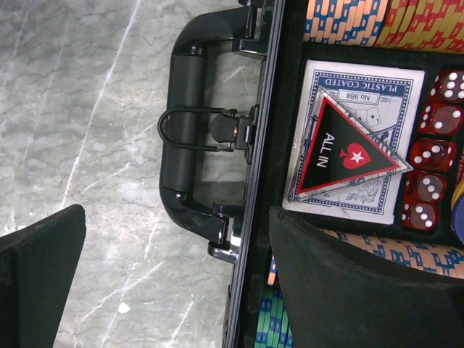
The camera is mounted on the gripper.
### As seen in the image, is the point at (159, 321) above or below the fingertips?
below

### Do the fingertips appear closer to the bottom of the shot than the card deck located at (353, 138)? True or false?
true

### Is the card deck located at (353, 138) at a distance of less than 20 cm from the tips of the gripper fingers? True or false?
true

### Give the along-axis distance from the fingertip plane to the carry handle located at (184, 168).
55 mm

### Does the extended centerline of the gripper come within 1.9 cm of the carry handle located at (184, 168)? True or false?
false

